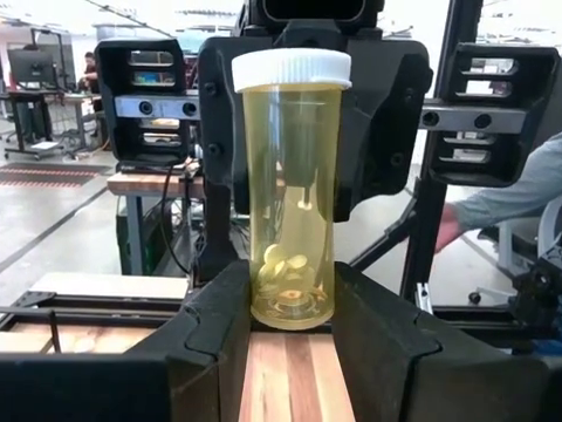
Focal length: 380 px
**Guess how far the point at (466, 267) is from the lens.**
106.4 inches

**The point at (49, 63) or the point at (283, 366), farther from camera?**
the point at (49, 63)

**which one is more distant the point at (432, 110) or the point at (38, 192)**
the point at (38, 192)

